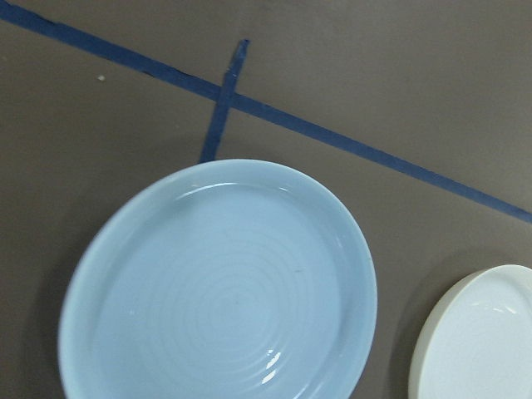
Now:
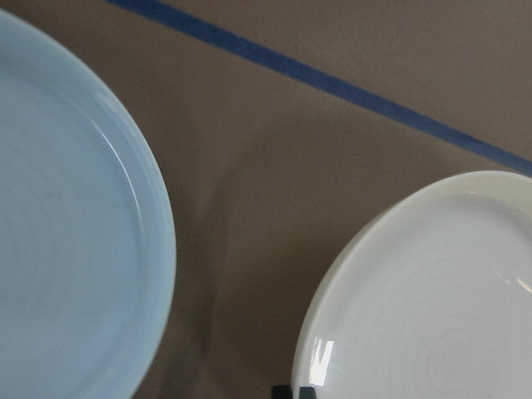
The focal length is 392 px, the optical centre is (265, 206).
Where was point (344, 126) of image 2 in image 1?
[452, 204]
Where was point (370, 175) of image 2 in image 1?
[466, 238]
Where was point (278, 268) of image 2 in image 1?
[411, 304]
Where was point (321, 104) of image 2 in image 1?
[439, 190]
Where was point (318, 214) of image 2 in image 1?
[435, 266]
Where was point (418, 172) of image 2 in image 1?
[494, 233]
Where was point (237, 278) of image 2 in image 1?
[388, 313]
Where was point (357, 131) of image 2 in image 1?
[459, 207]
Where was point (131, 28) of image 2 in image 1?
[334, 147]
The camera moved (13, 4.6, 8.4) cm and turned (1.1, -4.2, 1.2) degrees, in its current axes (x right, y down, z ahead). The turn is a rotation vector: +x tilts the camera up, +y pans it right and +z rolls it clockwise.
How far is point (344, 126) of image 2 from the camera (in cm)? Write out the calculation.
Same point in image 1: (452, 204)
Lens distortion: small
With the camera's turn undone = (452, 204) rotated by (-1.1, 4.2, -1.2) degrees = (489, 207)
Shift in x = 489 − 344 = 145 px
Pixels from centre = 489 − 265 = 224 px
Depth = (focal length × move right − pixels from centre × move ahead) / shift = (392 × 13 − 224 × 8.4) / 145 = (5096 − 1881.6) / 145 = 3214.4 / 145 = 22.2 cm
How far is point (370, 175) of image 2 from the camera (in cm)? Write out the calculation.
Same point in image 1: (466, 238)
Lens distortion: small
With the camera's turn undone = (466, 238) rotated by (-1.1, 4.2, -1.2) degrees = (505, 242)
Shift in x = 505 − 370 = 135 px
Pixels from centre = 505 − 265 = 240 px
Depth = (focal length × move right − pixels from centre × move ahead) / shift = (392 × 13 − 240 × 8.4) / 135 = (5096 − 2016) / 135 = 3080 / 135 = 22.8 cm
